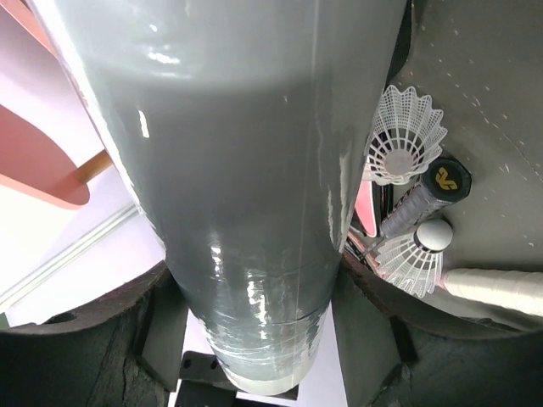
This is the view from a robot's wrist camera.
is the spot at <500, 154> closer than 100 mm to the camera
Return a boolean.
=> False
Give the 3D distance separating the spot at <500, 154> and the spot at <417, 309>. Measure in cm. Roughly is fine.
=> I get 14 cm.
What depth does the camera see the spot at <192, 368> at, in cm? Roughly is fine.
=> About 26 cm.
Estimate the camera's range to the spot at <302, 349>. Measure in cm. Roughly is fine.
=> It's 13 cm away.
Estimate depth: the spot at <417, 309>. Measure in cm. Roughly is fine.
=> Close to 8 cm.
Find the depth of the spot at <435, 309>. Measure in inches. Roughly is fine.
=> It's roughly 3 in from the lens.
